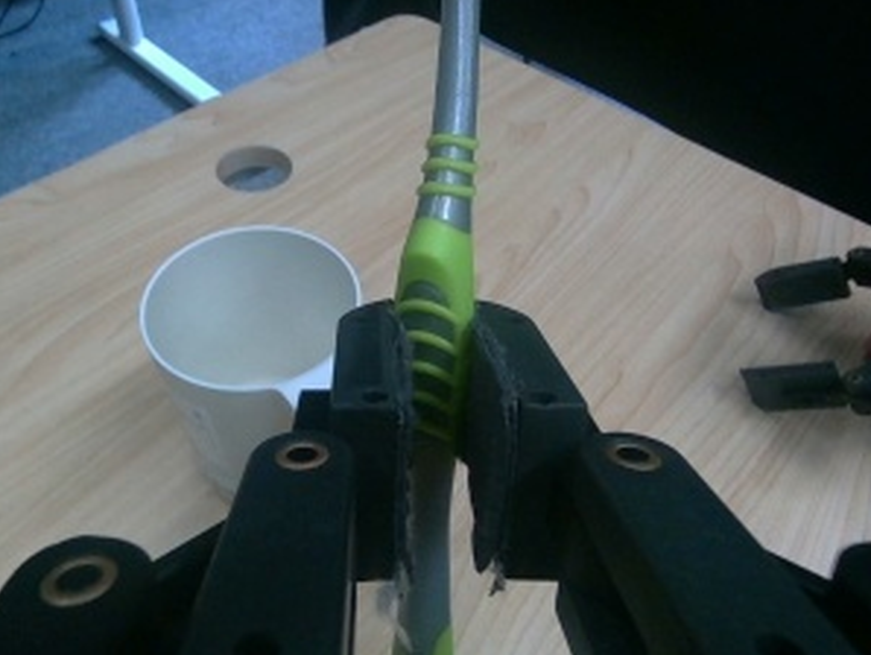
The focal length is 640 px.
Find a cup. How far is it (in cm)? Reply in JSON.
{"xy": [249, 296], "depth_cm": 26.0}
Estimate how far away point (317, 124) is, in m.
0.453
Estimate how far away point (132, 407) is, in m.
0.301
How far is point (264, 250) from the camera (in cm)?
24.5
